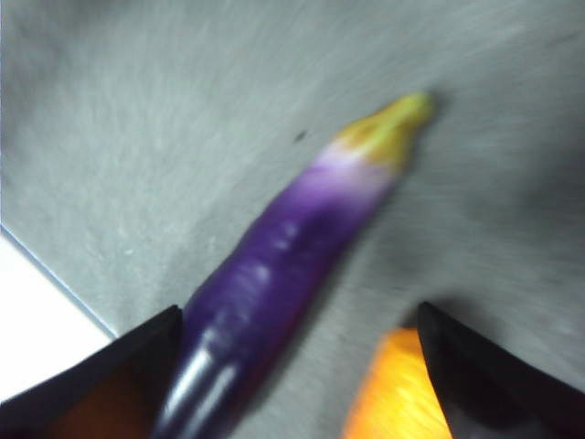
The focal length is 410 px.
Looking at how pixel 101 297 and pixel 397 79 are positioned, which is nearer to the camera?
pixel 397 79

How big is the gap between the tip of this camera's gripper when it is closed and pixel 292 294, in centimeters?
6.0

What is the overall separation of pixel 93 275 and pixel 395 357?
169 mm

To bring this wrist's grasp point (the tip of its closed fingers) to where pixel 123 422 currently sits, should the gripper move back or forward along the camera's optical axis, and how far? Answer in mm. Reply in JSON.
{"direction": "back", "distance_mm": 34}

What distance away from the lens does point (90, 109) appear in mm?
223

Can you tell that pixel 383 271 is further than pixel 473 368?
Yes

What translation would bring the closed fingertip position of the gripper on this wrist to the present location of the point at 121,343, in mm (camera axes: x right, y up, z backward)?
(-43, 0, 26)

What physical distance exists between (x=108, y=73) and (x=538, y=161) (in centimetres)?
21.3

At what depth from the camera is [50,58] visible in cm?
22.7

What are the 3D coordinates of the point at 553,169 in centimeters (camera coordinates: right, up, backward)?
(10.5, 2.0, -17.1)

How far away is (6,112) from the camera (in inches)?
9.33

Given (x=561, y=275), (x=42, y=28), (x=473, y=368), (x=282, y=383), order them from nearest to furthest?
1. (x=473, y=368)
2. (x=561, y=275)
3. (x=282, y=383)
4. (x=42, y=28)

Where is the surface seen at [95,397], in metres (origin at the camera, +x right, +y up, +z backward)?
(-0.039, -0.034, -0.079)

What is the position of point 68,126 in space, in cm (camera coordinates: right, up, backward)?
(-12.7, 5.0, -22.8)

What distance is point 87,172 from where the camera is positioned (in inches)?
8.93

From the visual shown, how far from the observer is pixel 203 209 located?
0.211 metres

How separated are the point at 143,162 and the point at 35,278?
0.100m

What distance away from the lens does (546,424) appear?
67 mm

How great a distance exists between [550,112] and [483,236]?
0.057 meters

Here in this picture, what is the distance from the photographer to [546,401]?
0.071 metres

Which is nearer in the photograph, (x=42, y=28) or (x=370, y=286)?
(x=370, y=286)

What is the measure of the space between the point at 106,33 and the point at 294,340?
187 mm

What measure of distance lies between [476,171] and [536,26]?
63 mm

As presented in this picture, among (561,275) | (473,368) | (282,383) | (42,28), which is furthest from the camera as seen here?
(42,28)

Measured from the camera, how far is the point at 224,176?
207 millimetres

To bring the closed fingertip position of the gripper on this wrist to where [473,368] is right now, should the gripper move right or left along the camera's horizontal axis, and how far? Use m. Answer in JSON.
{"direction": "right", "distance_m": 0.036}

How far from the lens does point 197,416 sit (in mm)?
174
